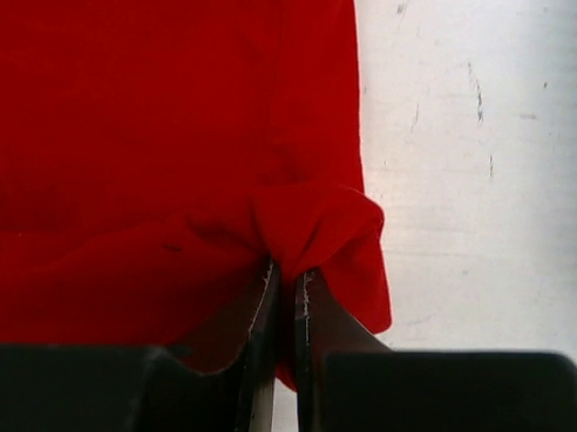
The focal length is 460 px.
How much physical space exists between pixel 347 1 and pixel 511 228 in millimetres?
153

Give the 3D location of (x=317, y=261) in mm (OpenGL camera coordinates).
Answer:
(8, -13, -134)

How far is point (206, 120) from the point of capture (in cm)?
21.7

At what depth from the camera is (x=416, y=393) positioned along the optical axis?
3.1 centimetres

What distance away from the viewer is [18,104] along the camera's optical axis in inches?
8.27

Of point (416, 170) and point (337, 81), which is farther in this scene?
point (416, 170)

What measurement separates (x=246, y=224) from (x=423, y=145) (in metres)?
0.142

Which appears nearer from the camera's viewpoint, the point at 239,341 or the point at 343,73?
the point at 239,341

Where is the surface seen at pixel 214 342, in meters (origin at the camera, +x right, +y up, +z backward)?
(-0.013, -0.022, -0.080)

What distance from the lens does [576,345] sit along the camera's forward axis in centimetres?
25.9

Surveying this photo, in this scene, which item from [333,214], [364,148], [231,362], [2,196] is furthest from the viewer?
[364,148]

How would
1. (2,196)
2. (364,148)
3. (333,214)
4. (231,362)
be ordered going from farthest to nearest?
(364,148) > (2,196) > (333,214) > (231,362)

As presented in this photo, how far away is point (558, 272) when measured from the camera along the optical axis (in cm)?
25.9

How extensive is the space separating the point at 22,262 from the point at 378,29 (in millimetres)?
206

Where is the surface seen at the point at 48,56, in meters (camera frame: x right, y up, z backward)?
(-0.109, 0.072, -0.212)

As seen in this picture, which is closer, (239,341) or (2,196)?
(239,341)

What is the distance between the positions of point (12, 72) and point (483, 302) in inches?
10.34

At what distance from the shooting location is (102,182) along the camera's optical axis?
0.211m

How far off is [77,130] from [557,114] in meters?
0.260

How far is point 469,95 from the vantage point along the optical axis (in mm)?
254

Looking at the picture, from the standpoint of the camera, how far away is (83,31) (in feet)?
0.701

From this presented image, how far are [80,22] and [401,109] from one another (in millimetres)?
163

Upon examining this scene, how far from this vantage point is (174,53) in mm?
218
